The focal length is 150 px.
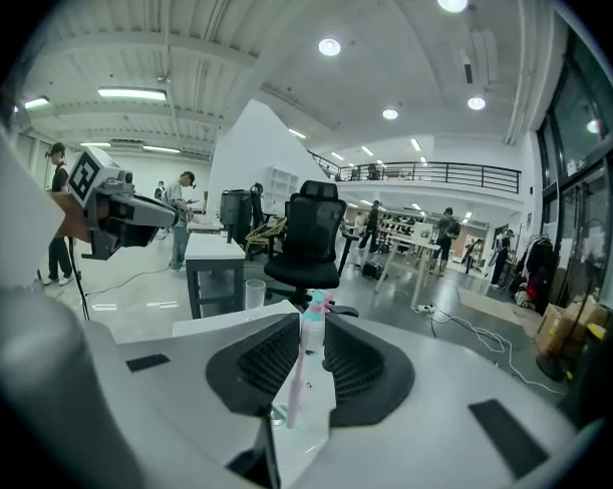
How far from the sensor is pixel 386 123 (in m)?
4.810

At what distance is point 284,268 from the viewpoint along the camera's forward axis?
100.3 centimetres

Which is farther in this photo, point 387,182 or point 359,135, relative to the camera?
point 359,135

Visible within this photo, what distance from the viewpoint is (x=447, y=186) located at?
12.027ft

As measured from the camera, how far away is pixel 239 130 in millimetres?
2718

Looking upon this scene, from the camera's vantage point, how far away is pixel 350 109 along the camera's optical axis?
15.860 feet

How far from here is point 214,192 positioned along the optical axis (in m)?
2.524

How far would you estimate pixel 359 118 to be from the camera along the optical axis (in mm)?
5179

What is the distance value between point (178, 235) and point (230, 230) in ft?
4.400

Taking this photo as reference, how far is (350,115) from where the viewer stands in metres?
5.183

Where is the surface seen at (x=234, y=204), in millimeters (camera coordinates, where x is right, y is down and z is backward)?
(-1237, -671, -2419)

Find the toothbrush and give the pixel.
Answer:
(305, 361)

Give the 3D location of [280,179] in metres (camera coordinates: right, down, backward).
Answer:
(-0.700, -1.715, -3.816)

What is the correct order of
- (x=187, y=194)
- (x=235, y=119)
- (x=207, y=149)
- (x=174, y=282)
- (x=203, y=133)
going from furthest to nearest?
(x=187, y=194) → (x=207, y=149) → (x=203, y=133) → (x=235, y=119) → (x=174, y=282)

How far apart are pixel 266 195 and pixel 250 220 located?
4.455 ft

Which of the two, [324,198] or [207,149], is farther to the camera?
[207,149]

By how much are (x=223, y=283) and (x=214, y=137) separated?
14.016 ft

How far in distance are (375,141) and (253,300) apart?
7.890 m
